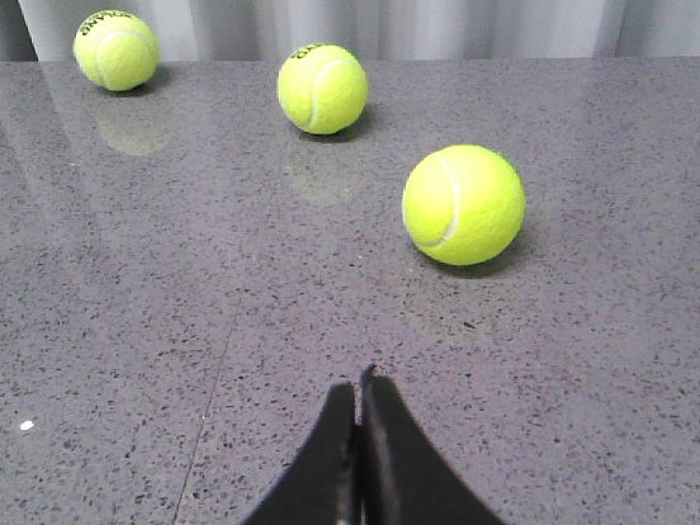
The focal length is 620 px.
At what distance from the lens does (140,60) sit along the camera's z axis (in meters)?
0.534

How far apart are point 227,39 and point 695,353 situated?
506mm

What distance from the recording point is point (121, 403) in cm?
28.9

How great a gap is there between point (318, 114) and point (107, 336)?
22.3cm

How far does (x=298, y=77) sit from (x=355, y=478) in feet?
1.319

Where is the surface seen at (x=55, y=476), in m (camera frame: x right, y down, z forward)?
(-0.122, 0.088, 0.261)

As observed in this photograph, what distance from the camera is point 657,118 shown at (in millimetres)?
496

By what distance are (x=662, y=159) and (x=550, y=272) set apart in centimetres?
16.3

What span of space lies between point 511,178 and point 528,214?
0.227 feet

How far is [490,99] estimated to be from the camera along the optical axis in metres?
0.532

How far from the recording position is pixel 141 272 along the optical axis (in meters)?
0.362

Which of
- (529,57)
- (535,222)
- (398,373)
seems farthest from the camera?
(529,57)

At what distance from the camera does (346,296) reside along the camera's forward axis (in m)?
0.341

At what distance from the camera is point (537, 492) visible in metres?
0.250

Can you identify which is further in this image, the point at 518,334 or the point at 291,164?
the point at 291,164

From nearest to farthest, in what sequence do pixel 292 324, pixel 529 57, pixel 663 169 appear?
1. pixel 292 324
2. pixel 663 169
3. pixel 529 57

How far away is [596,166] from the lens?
17.36 inches

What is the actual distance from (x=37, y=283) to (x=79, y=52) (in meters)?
0.257

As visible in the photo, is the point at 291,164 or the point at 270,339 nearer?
the point at 270,339

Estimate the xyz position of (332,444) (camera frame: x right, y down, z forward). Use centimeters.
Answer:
(-0.2, 2.6, 8.9)

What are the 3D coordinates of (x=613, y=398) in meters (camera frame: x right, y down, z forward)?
(0.119, 0.062, 0.284)

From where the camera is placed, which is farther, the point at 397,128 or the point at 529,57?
the point at 529,57

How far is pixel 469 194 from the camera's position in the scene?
320 millimetres
